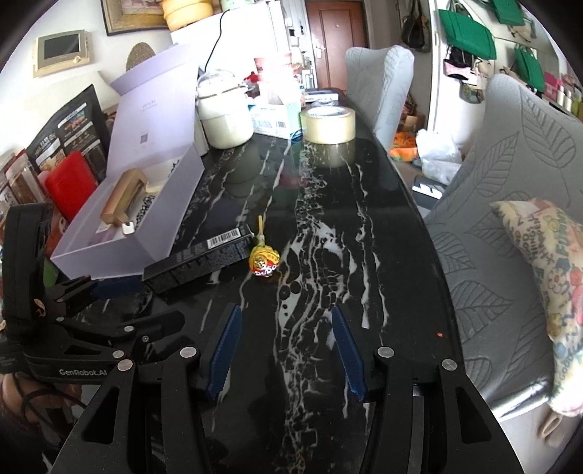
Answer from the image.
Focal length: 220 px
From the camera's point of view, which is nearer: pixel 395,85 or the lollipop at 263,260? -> The lollipop at 263,260
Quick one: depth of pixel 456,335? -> Approx. 134 mm
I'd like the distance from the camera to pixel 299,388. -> Approx. 134 mm
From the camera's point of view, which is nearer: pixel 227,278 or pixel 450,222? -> Pixel 227,278
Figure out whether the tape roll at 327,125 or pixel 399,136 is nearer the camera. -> The tape roll at 327,125
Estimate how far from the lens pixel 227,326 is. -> Approx. 97 mm
